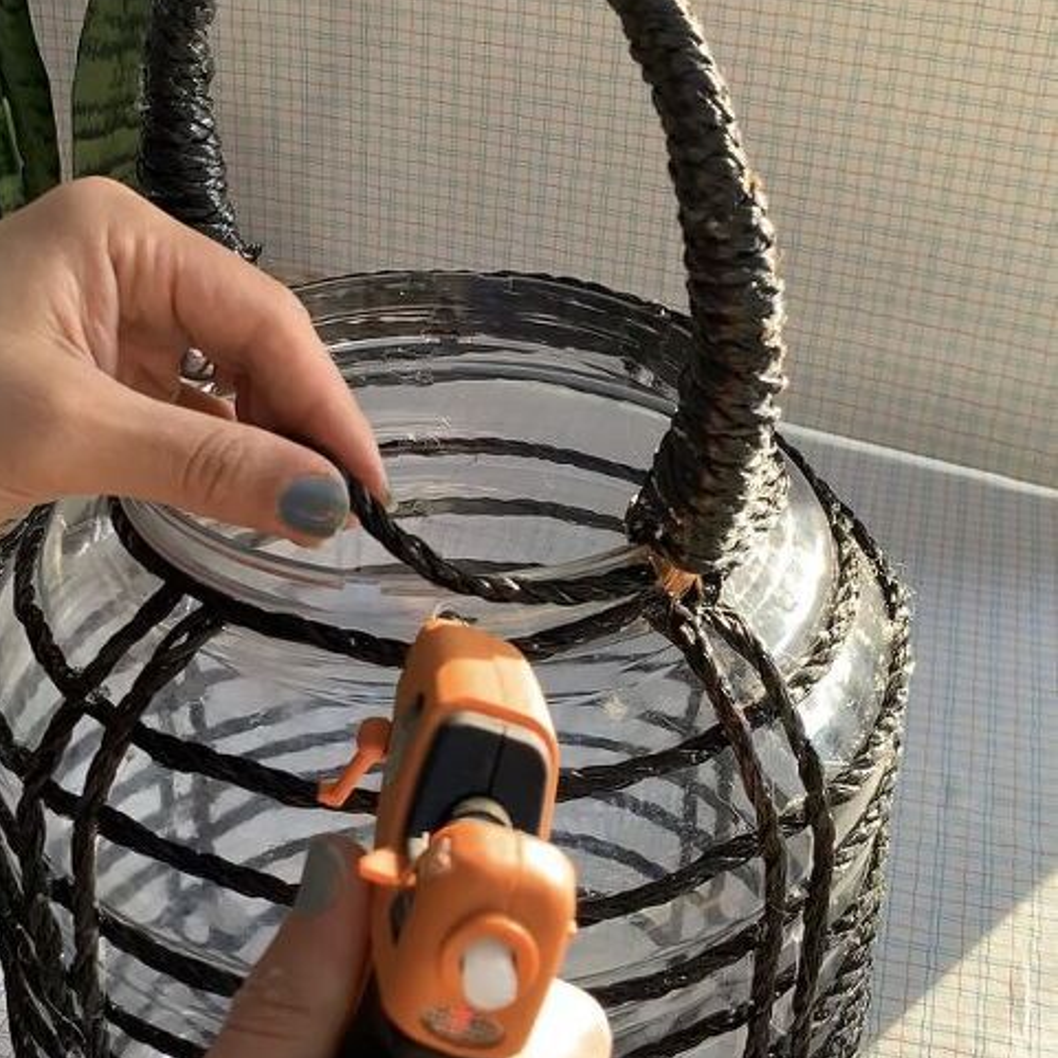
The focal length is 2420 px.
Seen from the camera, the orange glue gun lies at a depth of 37 centimetres.
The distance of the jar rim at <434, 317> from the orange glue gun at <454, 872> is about 28 centimetres.
